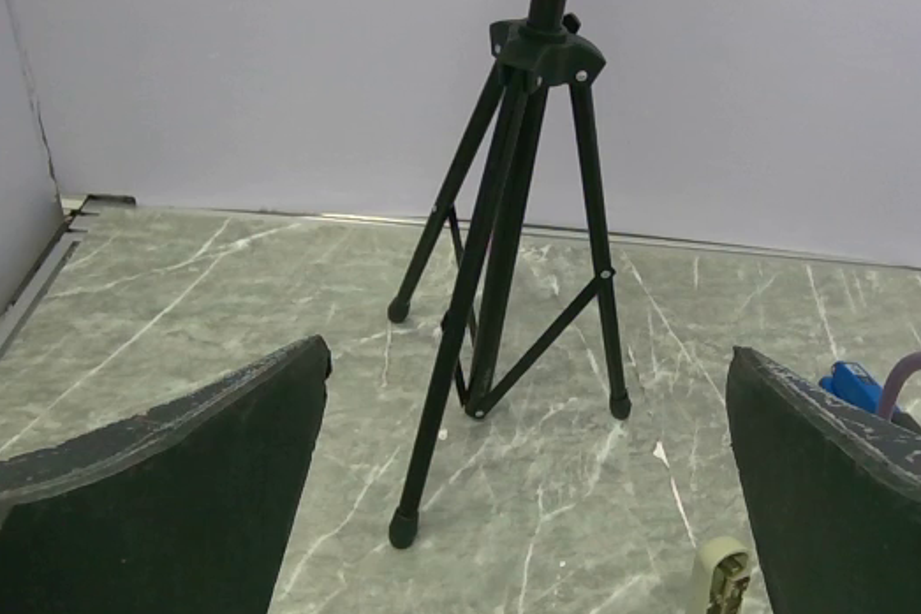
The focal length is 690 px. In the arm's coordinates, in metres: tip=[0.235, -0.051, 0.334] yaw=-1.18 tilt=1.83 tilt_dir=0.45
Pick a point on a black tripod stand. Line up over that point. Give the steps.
Black tripod stand: pixel (541, 53)
Spot straight below the gripper: below the image
Error right in the image ~ 0.000 m
Error up in the image ~ 0.252 m
Image right, in the arm's axes = (cos(yaw), sin(yaw)) = (cos(-1.18), sin(-1.18)) = (0.381, -0.925)
Image up, in the arm's axes = (-sin(yaw), cos(yaw)) = (0.925, 0.381)
Move = error right * image right + error up * image up = 0.000 * (0.381, -0.925) + 0.252 * (0.925, 0.381) = (0.233, 0.096) m
New position = tip + move = (0.235, -0.051) + (0.233, 0.096) = (0.468, 0.045) m
Length of the move = sqrt(0.233**2 + 0.096**2) = 0.252 m
Already lined up (within 0.02 m)? 0.252 >= 0.02, so no
